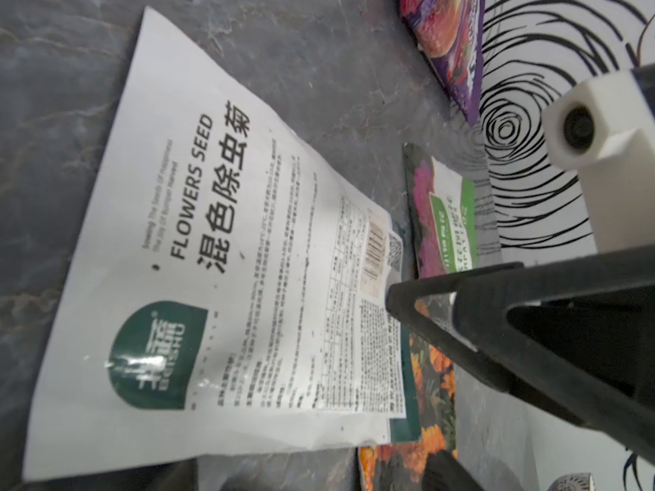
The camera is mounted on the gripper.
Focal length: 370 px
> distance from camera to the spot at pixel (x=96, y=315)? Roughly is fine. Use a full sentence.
The depth of the spot at pixel (x=96, y=315) is 3 in.
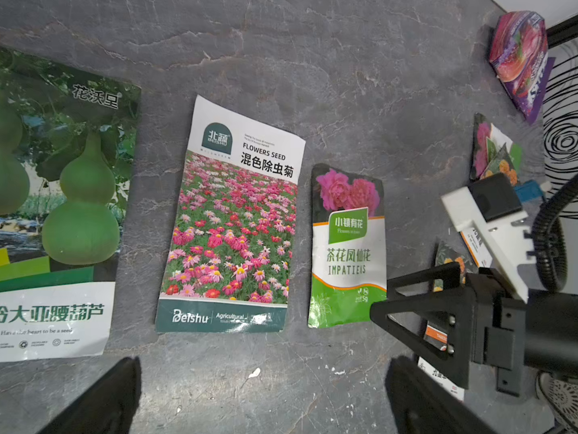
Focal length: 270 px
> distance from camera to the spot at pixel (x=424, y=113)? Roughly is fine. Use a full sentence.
The depth of the spot at pixel (x=424, y=113) is 15 in.
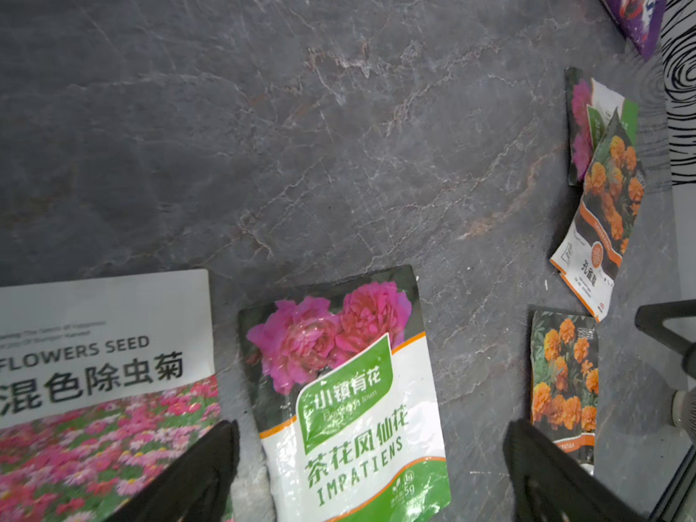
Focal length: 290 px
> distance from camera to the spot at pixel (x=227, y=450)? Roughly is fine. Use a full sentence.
The depth of the spot at pixel (x=227, y=450) is 4 in.
